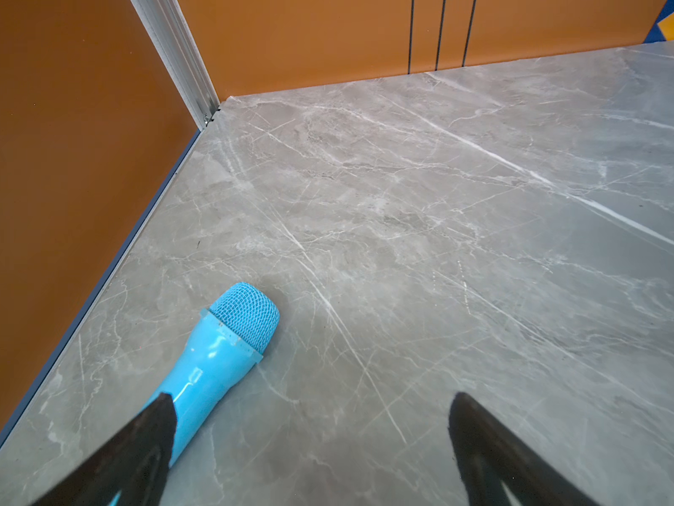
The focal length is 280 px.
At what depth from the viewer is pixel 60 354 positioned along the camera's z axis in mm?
224

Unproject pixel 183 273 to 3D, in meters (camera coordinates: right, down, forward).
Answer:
(-0.143, 0.018, 0.252)

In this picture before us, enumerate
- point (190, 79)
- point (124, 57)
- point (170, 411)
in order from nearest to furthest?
point (170, 411) → point (124, 57) → point (190, 79)

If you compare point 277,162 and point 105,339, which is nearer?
point 105,339

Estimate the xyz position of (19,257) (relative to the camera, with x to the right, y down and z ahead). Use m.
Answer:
(-0.272, 0.004, 0.219)

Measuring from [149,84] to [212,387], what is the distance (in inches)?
15.46

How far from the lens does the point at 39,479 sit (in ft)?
0.565

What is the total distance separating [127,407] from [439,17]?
0.515m

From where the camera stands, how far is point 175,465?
0.169 metres

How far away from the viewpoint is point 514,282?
0.684ft

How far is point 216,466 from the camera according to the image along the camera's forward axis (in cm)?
16.6

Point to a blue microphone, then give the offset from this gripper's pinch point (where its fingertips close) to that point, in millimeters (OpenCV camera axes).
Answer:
(221,350), offset (-59, 4, 67)

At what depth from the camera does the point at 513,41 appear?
391mm

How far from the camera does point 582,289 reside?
0.200 m

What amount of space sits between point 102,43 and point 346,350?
0.408 m

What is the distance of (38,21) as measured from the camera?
237 millimetres

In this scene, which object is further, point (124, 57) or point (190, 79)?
point (190, 79)

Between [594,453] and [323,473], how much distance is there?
0.136 m
